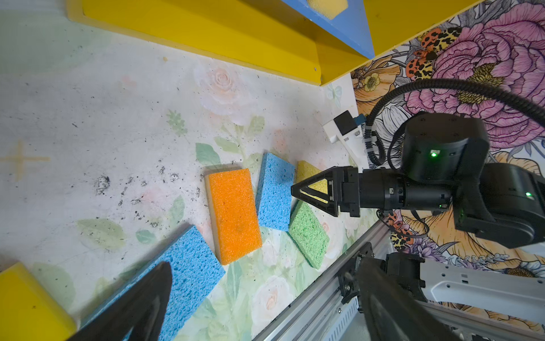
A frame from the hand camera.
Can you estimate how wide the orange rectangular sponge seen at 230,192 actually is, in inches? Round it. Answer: Something like 3 in.
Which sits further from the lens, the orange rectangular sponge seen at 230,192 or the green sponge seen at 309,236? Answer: Farther: the green sponge
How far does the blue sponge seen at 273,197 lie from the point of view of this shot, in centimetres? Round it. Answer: About 34 cm.
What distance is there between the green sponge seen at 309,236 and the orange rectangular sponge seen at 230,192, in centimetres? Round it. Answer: 20 cm or so.
